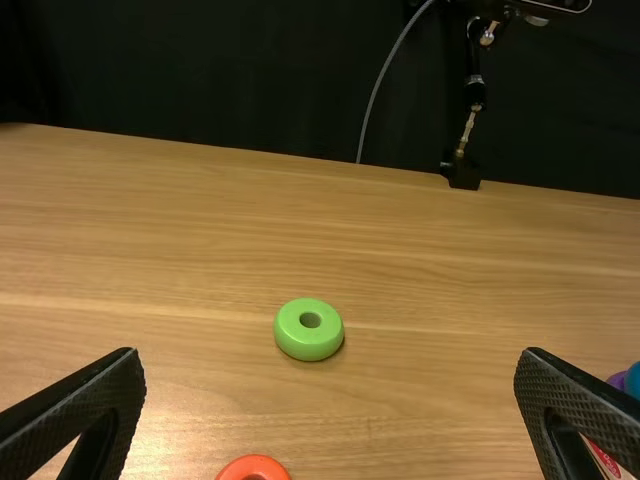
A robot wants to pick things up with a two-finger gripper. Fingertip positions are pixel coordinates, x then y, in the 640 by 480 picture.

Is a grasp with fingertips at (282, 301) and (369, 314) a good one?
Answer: No

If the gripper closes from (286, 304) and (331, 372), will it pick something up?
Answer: Yes

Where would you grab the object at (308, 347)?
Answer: [[259, 327], [355, 344]]

